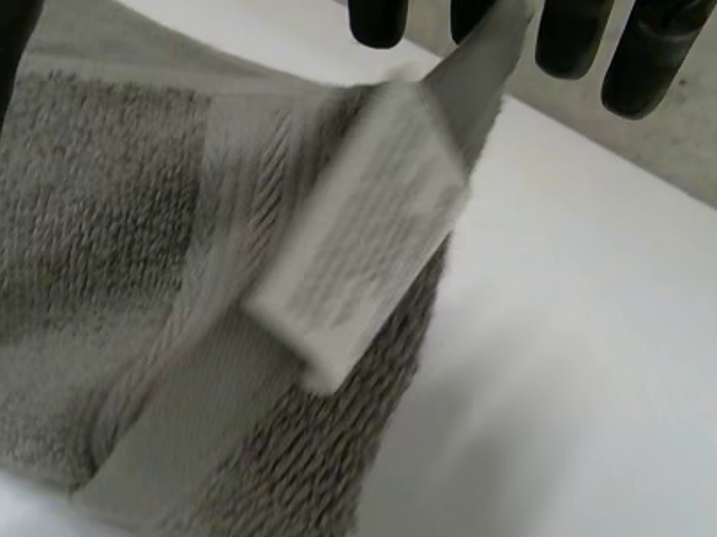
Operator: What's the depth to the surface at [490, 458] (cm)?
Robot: Estimated at 31.0 centimeters.
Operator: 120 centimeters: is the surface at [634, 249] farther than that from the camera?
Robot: No
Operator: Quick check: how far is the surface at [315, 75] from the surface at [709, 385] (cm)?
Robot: About 36.4 centimeters, straight-line.
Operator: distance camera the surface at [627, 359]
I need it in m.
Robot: Somewhere near 0.385 meters.
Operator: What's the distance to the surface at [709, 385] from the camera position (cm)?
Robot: Approximately 38.3 centimeters.
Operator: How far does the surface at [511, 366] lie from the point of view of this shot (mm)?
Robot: Depth: 360 millimeters.
